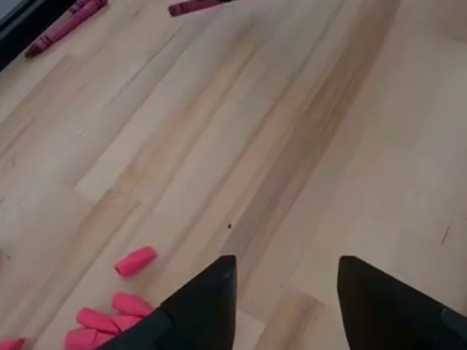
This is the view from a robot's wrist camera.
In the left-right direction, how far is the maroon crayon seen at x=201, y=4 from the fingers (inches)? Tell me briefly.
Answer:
Should be 2.3 inches left.
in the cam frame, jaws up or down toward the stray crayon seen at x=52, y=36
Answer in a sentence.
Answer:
The answer is up.
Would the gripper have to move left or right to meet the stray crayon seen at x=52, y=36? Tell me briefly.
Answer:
Left for the stray crayon seen at x=52, y=36.
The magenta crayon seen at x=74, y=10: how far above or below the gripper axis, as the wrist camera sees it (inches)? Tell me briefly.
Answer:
Target offset 3.9 inches up.
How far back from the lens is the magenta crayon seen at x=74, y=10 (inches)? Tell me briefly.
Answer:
14.1 inches or so.
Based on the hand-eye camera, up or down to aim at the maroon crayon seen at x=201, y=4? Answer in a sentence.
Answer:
Nudge it up.
